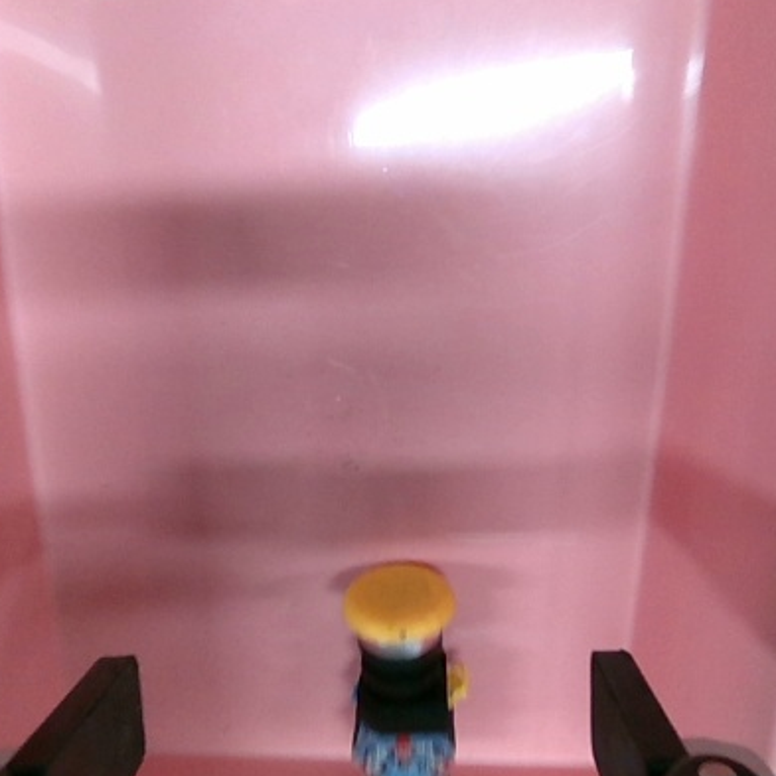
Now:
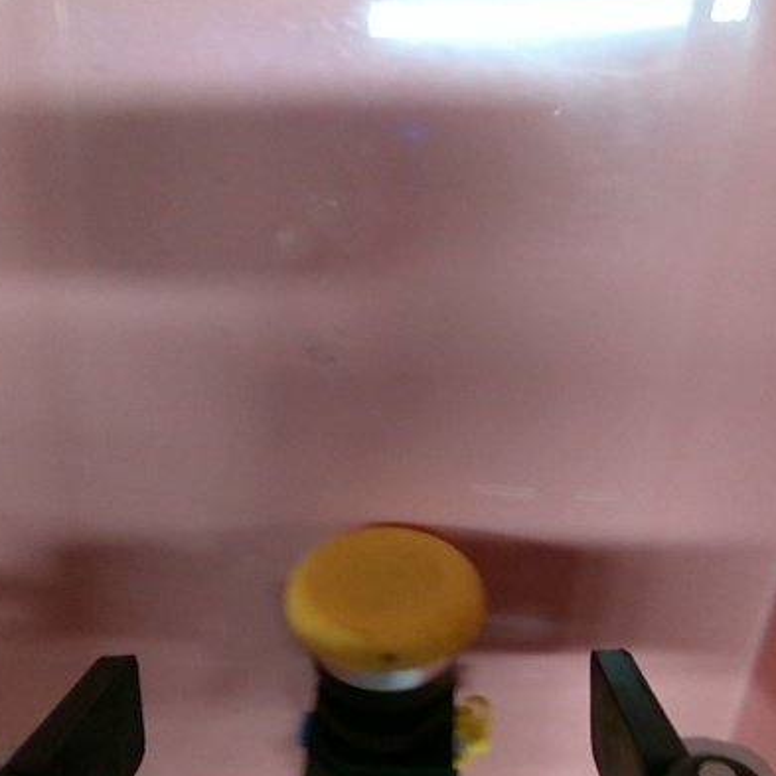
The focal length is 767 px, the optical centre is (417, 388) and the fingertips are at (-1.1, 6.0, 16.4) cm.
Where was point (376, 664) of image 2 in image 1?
[395, 643]
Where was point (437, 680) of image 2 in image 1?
[432, 650]
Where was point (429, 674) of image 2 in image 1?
[427, 646]
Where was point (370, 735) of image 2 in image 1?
[397, 687]
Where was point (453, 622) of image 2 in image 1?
[438, 613]
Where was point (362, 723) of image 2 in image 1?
[389, 680]
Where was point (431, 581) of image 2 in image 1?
[425, 591]
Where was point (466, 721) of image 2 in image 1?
[453, 678]
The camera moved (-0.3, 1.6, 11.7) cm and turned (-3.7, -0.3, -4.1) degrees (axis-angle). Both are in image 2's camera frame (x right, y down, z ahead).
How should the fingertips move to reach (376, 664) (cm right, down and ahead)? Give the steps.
In image 1: (395, 643)
Lens distortion: small
With the camera's turn undone = (395, 643) rotated by (3.7, 0.3, 4.1) degrees = (383, 587)
Parallax in y = 587 - 664 = -77 px
Pixels from centre = 587 - 388 = 199 px
Depth = (focal length · move down - pixels from centre · move ahead) / parallax = (767 · 1.6 - 199 · 11.7) / (-77) = (1227.2 - 2328.3) / (-77) = -1101.1 / (-77) = 14.3 cm
Right of the camera = (x - centre x) · depth / focal length = (376 - 417) · 14.3 / 767 = -0.8 cm
Down from the camera = (y - centre y) · depth / focal length = (664 - 388) · 14.3 / 767 = 5.1 cm
From the fingertips = (right, down, depth) - fingertips = (-0.8, 5.1, 14.3) - (-1.1, 6.0, 16.4) = (0.3, -0.9, -2.1) cm
Between the fingers? maybe
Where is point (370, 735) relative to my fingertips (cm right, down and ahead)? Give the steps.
In image 1: (397, 687)
Lens distortion: small
With the camera's turn undone = (397, 687) rotated by (3.7, 0.3, 4.1) degrees = (382, 629)
Parallax in y = 629 - 735 = -106 px
Pixels from centre = 629 - 388 = 241 px
Depth = (focal length · move down - pixels from centre · move ahead) / parallax = (767 · 1.6 - 241 · 11.7) / (-106) = (1227.2 - 2819.7) / (-106) = -1592.5 / (-106) = 15.0 cm
Right of the camera = (x - centre x) · depth / focal length = (370 - 417) · 15.0 / 767 = -0.9 cm
Down from the camera = (y - centre y) · depth / focal length = (735 - 388) · 15.0 / 767 = 6.8 cm
From the fingertips = (right, down, depth) - fingertips = (-0.9, 6.8, 15.0) - (-1.1, 6.0, 16.4) = (0.2, 0.8, -1.4) cm
Between the fingers? yes
